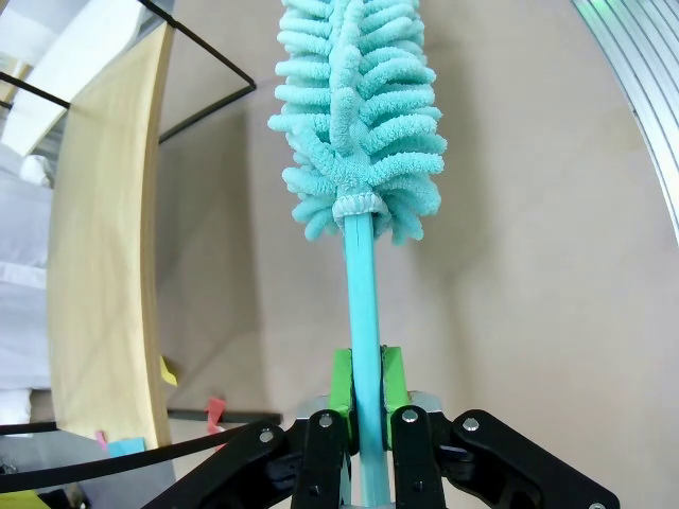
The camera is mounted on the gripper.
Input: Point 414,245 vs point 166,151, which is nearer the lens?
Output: point 414,245
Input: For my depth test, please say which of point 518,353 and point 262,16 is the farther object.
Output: point 262,16
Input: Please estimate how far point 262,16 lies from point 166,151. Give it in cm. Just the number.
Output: 24.9
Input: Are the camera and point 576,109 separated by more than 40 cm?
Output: No
